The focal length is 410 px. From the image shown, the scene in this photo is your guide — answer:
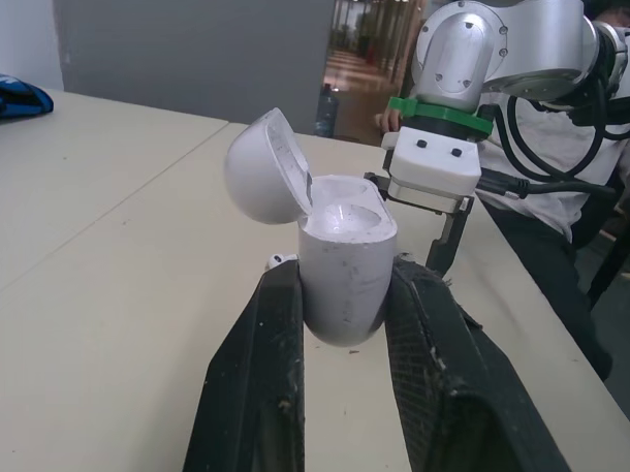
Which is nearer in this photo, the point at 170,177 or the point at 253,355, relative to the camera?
the point at 253,355

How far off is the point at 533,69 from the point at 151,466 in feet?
1.00

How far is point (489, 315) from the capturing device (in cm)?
30.8

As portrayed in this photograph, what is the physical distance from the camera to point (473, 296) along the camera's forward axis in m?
0.33

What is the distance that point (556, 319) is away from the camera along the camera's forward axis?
31.5 centimetres

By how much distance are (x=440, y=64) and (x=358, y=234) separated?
8.70 inches

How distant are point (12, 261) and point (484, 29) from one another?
34.9 cm

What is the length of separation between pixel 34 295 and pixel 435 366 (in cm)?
27.4

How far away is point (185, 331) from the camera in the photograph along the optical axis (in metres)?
0.24

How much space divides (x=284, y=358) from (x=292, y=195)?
3.2 cm

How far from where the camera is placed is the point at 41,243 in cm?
30.1

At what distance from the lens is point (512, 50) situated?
0.26m

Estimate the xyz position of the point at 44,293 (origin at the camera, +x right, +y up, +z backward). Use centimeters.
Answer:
(-17.2, -3.7, -25.5)

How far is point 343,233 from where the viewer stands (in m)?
0.08

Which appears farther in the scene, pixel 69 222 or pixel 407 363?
pixel 69 222

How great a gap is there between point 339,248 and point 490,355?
0.03 m

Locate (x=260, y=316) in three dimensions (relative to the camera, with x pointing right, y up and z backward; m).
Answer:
(-0.009, -0.014, -0.071)

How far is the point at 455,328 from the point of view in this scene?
0.07 meters

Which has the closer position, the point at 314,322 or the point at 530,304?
the point at 314,322

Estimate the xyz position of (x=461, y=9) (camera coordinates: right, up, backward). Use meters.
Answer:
(0.093, 0.144, -0.257)

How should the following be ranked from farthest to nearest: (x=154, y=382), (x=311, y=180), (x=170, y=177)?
(x=170, y=177)
(x=154, y=382)
(x=311, y=180)

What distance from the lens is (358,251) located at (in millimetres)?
75

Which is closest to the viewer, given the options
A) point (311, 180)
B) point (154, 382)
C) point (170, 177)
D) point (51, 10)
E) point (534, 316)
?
point (311, 180)
